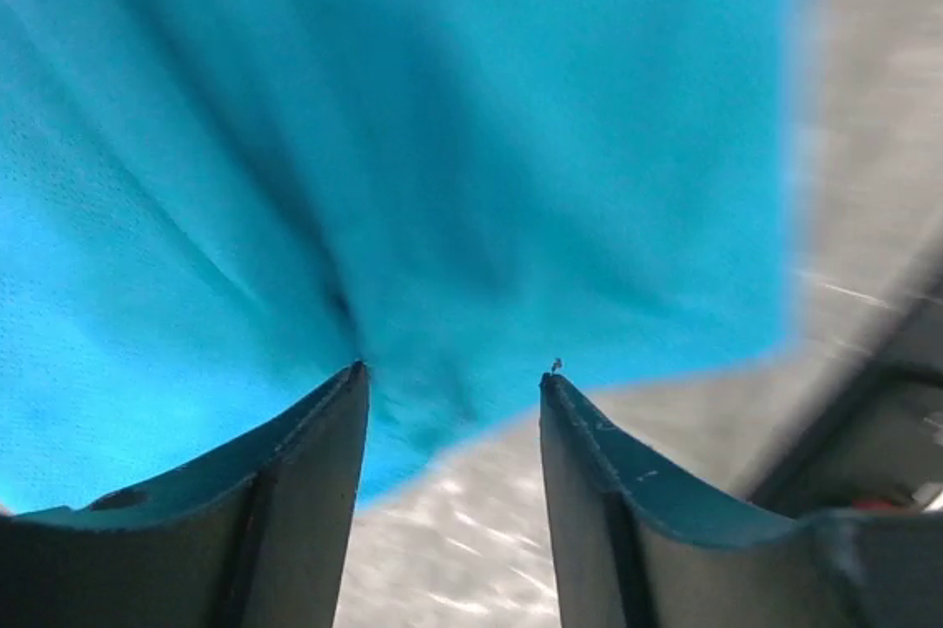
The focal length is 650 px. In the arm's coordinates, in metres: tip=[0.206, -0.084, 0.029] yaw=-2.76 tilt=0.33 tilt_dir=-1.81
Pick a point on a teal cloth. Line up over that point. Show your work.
Teal cloth: at (459, 148)
Spot straight below the gripper: (438, 326)
Error right in the picture: about 0.006 m
Error up in the picture: about 0.047 m
Picture right, in the arm's axes = (cos(yaw), sin(yaw)) = (cos(-2.76), sin(-2.76)) = (-0.928, -0.372)
Picture up, in the arm's axes = (-sin(yaw), cos(yaw)) = (0.372, -0.928)
Move = error right * picture right + error up * picture up = 0.006 * (-0.928, -0.372) + 0.047 * (0.372, -0.928) = (0.012, -0.046) m
New position = tip + move = (0.206, -0.084) + (0.012, -0.046) = (0.218, -0.130) m
Length of the move = sqrt(0.012^2 + (-0.046)^2) = 0.048 m
Lined up before the move (within 0.02 m)? 0.048 >= 0.02, so no
